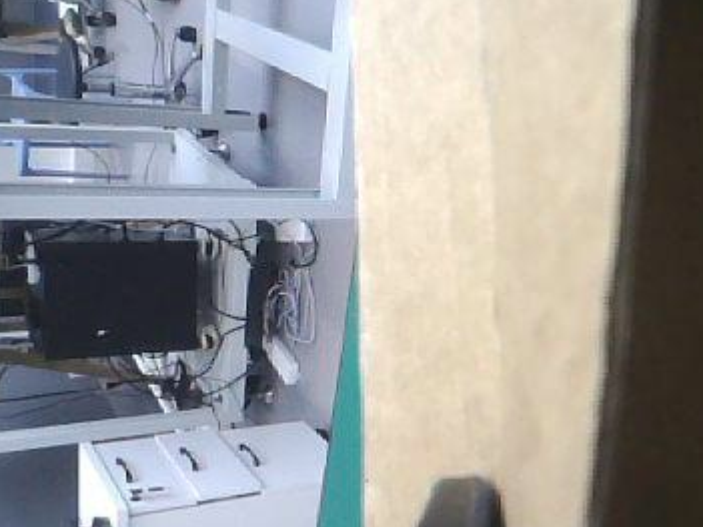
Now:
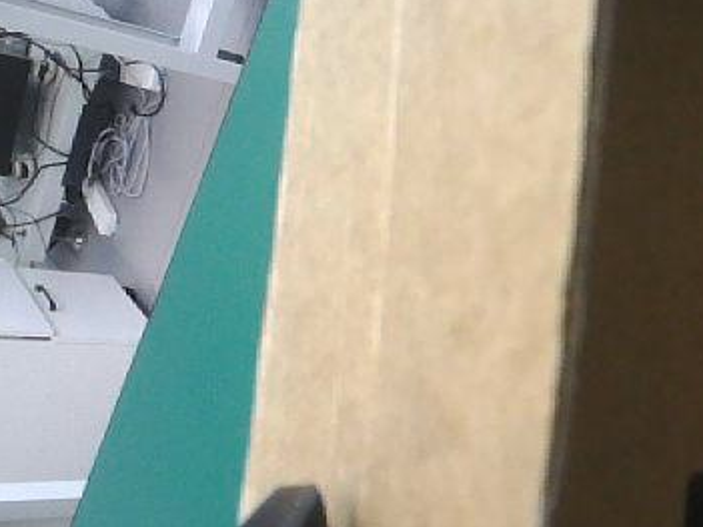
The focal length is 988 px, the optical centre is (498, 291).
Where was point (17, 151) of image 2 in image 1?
[200, 325]
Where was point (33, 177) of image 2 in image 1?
[218, 345]
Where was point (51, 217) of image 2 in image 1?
[240, 378]
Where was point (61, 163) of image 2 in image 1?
[239, 327]
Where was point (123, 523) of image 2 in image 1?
out of view
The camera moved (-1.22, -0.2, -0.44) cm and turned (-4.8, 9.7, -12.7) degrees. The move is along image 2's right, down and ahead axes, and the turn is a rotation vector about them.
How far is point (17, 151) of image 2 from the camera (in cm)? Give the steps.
In image 1: (200, 325)
Lens distortion: small
Without the rotation = (200, 325) rotated by (4.8, -9.7, 12.7) degrees = (15, 151)
Parallax in x = 15 − 17 = -2 px, too small to triangulate
Estimated depth ≈ 271.0 cm
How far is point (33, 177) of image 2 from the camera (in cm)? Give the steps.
In image 1: (218, 345)
Lens distortion: small
Without the rotation = (218, 345) rotated by (4.8, -9.7, 12.7) degrees = (31, 177)
Parallax in x = 31 − 33 = -2 px, too small to triangulate
Estimated depth ≈ 269.2 cm
